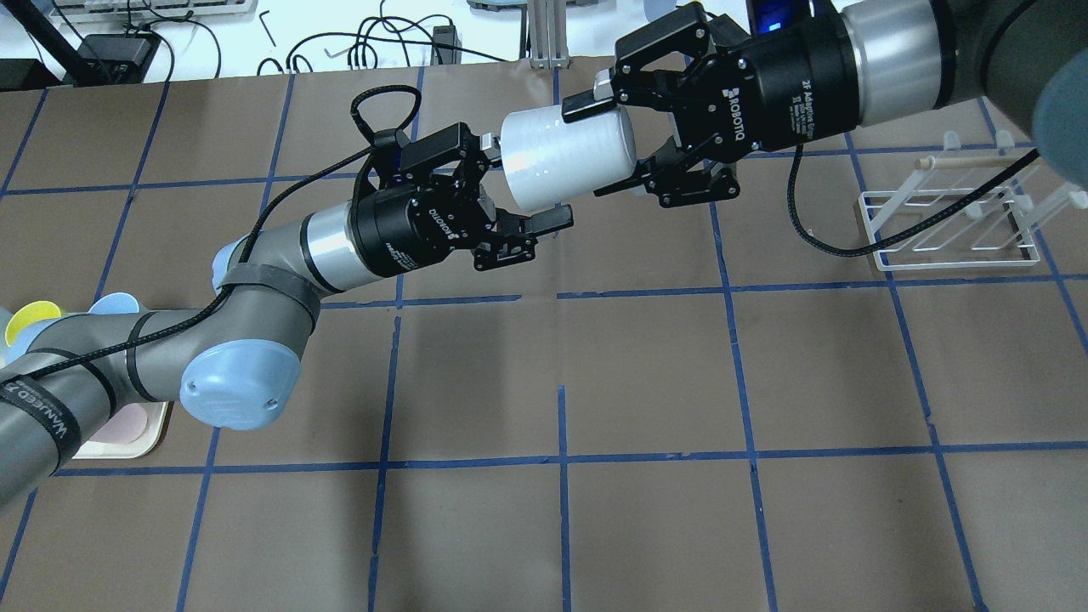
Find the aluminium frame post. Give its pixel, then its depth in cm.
(547, 19), 97.4 cm
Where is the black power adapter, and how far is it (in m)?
(447, 35), 1.212 m
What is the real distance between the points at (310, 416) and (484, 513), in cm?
28.0
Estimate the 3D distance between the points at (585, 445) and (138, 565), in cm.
59.3
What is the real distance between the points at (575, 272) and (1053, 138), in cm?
65.7
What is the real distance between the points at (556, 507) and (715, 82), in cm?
56.1
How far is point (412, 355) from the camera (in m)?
0.861
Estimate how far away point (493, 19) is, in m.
1.235
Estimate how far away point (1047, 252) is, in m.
0.869
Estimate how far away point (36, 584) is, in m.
0.756
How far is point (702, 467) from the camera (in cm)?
77.0
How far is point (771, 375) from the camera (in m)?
0.822
